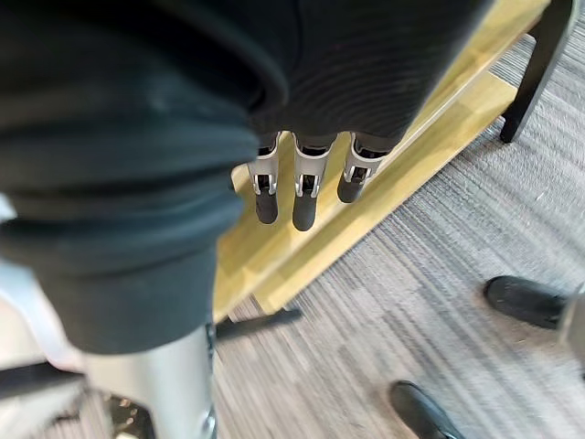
In camera coordinates, the spot at (x=336, y=340) has a depth of 58.2 cm.
The spot at (x=417, y=158) and the spot at (x=479, y=130) sit about 9.8 cm from each other.
A string stretched from the spot at (x=303, y=227) to the spot at (x=541, y=188) would measure 49.6 cm.
The spot at (x=407, y=245) lies at roughly 54.0 cm from the camera.
Depth-wise, of the spot at (x=303, y=227) and the spot at (x=541, y=188), the nearer is the spot at (x=303, y=227).
